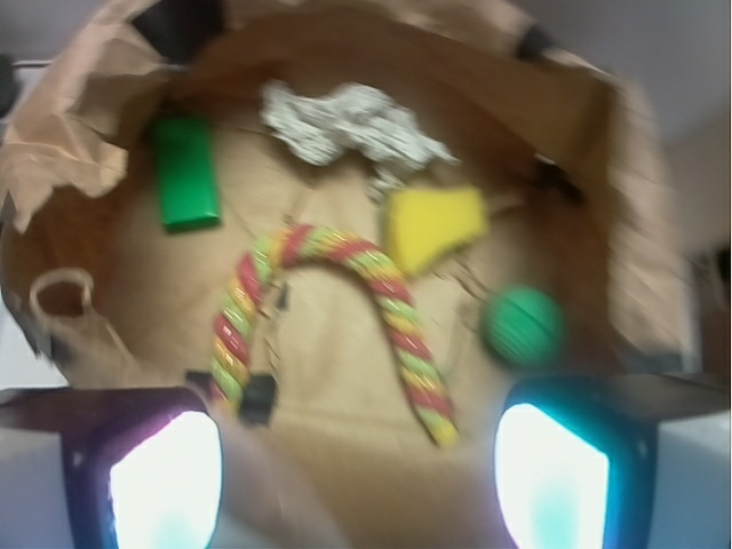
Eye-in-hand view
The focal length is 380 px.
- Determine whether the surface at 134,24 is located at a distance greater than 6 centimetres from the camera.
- yes
